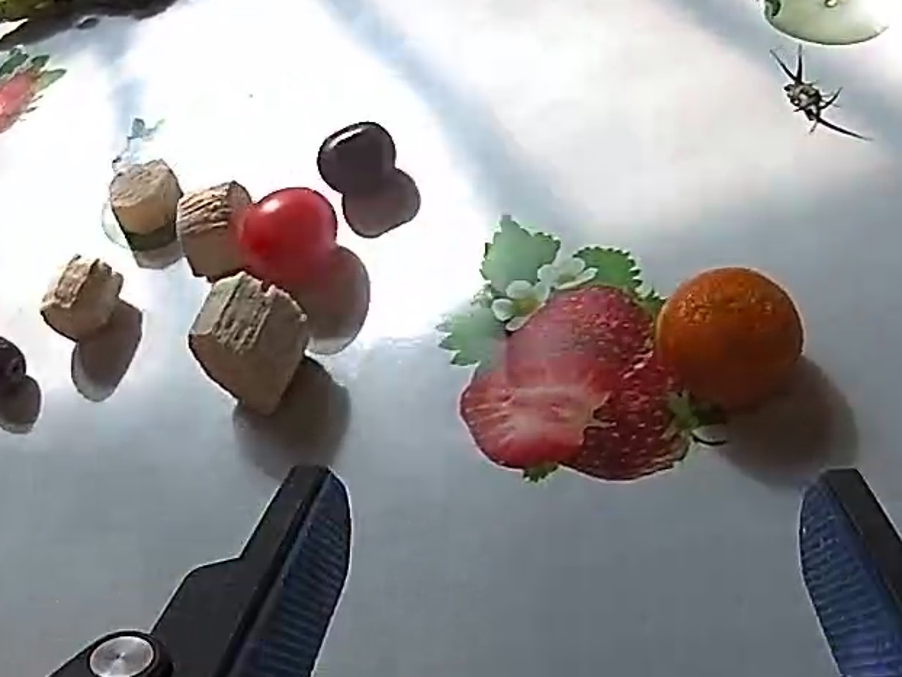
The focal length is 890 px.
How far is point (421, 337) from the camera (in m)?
0.239
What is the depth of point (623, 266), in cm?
24.4
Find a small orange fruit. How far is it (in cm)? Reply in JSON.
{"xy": [725, 330], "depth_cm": 19.4}
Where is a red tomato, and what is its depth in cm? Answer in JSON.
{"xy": [289, 231], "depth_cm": 24.8}
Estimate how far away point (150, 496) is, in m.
0.218
